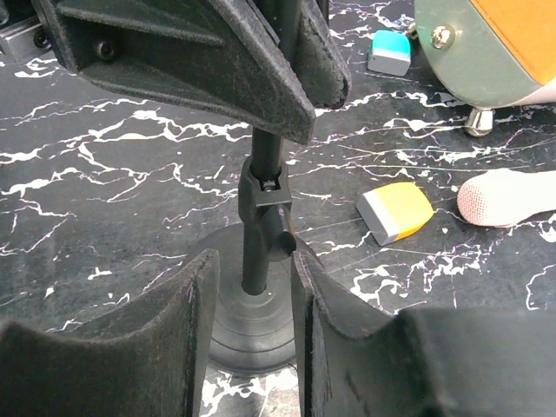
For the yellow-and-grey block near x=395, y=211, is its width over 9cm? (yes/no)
No.

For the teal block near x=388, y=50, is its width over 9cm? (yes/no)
No.

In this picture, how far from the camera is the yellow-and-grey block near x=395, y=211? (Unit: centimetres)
30.2cm.

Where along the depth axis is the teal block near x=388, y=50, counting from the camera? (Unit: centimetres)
40.7cm.

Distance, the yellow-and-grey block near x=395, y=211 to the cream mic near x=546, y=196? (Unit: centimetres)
13.0cm.

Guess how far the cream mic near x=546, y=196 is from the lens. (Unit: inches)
12.2in.

